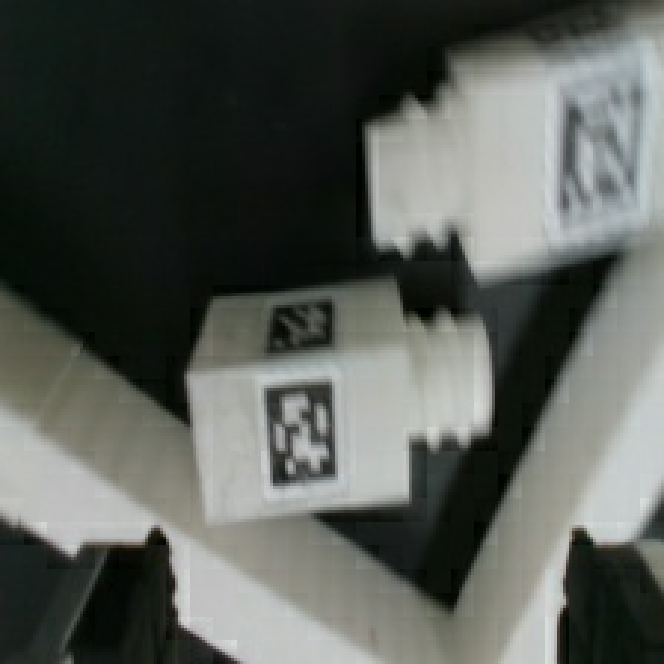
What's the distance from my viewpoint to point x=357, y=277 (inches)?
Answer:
6.2 inches.
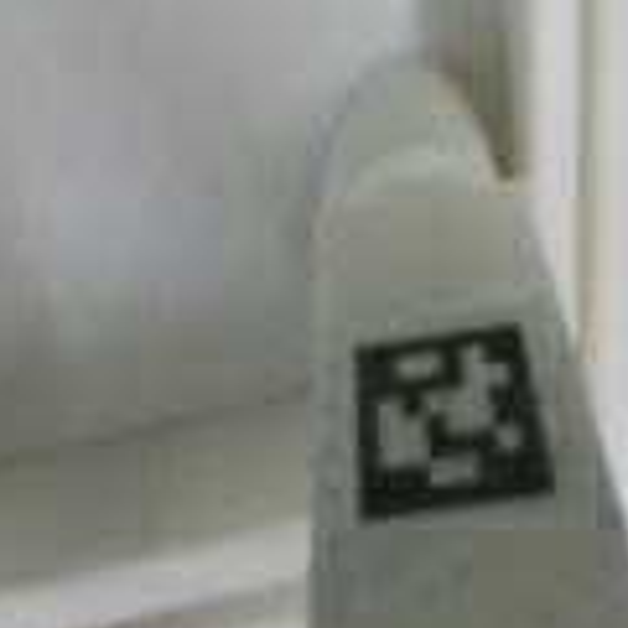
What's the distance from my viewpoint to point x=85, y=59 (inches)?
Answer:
5.8 inches.
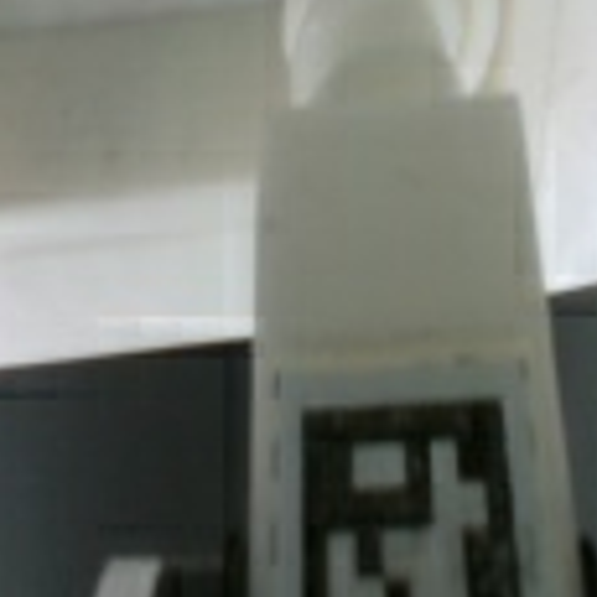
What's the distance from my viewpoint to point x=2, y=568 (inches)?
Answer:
11.0 inches.
